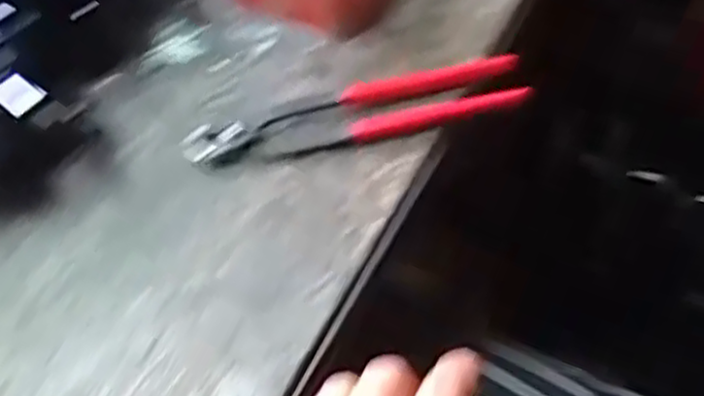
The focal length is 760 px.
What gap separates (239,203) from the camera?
433mm

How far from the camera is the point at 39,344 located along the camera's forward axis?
0.398 m

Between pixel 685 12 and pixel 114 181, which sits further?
pixel 685 12

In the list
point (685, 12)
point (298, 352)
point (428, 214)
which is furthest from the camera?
point (428, 214)

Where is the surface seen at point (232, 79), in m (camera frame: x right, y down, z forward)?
(-0.076, -0.076, 0.481)

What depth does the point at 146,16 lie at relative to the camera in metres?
0.482

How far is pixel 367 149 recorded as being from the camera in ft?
1.474

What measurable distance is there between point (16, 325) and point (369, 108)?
232mm

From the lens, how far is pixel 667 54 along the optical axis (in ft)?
2.370

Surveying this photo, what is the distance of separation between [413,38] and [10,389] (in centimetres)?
31.5

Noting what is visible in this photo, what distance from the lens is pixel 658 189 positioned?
1.104 meters

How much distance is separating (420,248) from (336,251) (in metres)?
0.674

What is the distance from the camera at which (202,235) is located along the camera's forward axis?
1.387 ft

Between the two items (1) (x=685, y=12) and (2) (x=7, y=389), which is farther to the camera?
(1) (x=685, y=12)

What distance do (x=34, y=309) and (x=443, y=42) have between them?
294 mm

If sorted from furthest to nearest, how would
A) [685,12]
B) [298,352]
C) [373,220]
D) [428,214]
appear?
[428,214] > [685,12] > [373,220] > [298,352]

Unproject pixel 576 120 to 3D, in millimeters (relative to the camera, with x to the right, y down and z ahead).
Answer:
(315, -109, 1068)

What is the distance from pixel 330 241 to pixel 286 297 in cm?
4.2

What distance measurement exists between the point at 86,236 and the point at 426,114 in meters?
0.206

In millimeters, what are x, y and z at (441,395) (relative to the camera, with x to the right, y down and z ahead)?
(29, 64, 246)

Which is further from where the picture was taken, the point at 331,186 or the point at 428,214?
the point at 428,214

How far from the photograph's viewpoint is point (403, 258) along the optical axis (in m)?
1.094

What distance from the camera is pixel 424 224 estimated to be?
1.080 metres
